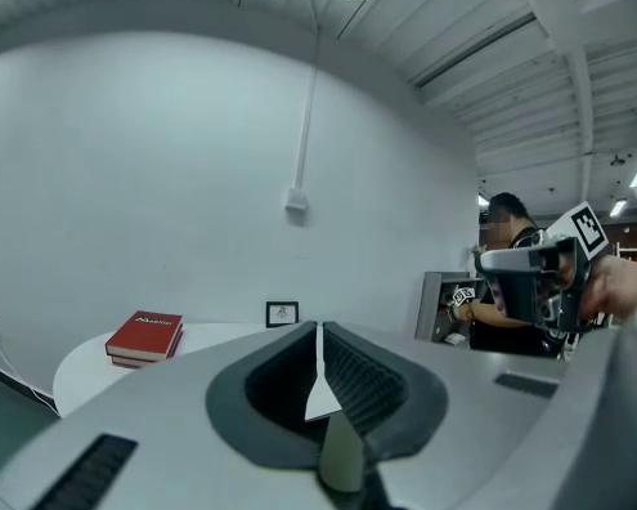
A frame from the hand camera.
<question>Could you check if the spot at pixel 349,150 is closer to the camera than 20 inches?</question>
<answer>no</answer>
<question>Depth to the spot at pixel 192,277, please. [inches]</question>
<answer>approx. 28.5 inches</answer>
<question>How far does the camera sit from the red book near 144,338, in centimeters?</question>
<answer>approx. 42.6 centimeters</answer>
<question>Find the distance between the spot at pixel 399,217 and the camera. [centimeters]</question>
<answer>approx. 117.7 centimeters</answer>
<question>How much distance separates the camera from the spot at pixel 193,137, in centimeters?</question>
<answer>approx. 65.5 centimeters</answer>
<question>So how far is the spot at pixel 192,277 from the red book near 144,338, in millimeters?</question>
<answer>approx. 335 millimeters</answer>
